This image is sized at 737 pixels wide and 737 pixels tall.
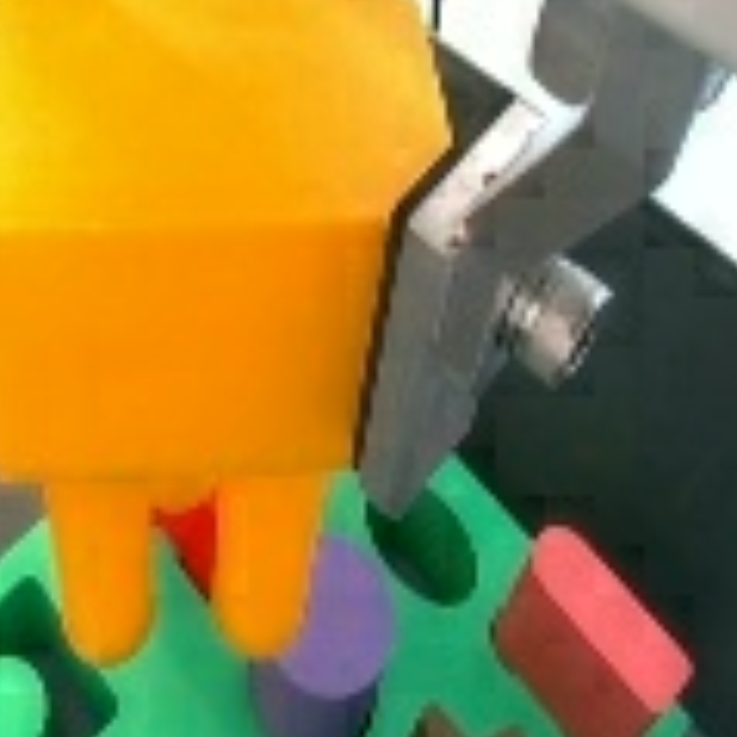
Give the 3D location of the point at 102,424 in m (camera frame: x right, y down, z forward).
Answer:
(-0.037, 0.006, 0.130)

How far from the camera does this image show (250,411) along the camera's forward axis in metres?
0.133

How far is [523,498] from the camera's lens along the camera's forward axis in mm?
500

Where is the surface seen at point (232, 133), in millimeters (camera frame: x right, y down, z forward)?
(-17, -22, 118)

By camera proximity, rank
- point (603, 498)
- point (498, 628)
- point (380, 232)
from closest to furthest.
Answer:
1. point (380, 232)
2. point (498, 628)
3. point (603, 498)

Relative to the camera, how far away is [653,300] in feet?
1.405

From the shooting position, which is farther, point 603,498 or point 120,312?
point 603,498

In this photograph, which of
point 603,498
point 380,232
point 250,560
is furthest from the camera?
point 603,498

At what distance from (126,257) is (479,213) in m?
0.040

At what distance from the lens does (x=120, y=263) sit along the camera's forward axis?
113mm

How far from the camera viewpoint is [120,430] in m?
0.132

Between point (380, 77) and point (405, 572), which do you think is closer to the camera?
point (380, 77)

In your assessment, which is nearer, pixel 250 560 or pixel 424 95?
pixel 424 95

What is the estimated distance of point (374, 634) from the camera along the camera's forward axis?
353mm

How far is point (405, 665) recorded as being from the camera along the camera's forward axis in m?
0.404

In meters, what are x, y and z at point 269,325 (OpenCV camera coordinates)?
(-0.013, -0.004, 0.124)

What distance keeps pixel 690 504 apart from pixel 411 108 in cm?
35.3

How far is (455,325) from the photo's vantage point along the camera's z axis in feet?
0.372

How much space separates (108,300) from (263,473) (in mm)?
35

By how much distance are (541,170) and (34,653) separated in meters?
0.371

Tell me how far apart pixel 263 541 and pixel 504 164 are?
0.245ft

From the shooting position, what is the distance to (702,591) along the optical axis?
17.88 inches

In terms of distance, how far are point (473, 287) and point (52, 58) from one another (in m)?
0.058
